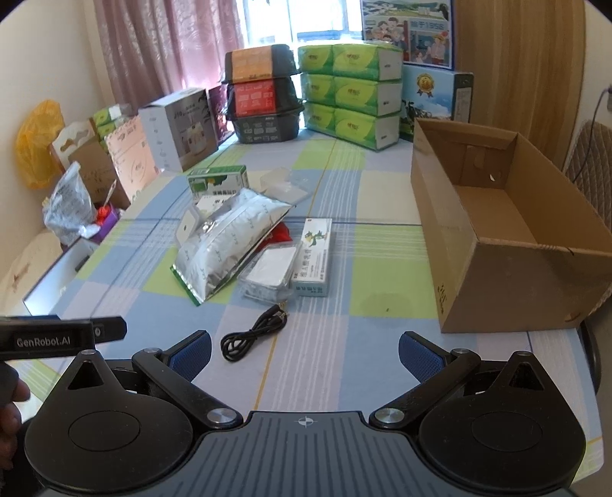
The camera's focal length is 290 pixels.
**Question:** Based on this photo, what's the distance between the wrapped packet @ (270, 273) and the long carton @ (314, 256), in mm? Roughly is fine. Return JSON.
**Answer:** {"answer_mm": 61}

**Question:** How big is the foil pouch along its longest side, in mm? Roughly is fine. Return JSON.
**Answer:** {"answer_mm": 169}

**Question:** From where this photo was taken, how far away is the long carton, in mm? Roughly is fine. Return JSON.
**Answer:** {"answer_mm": 352}

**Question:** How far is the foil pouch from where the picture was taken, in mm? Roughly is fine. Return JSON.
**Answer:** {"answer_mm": 363}

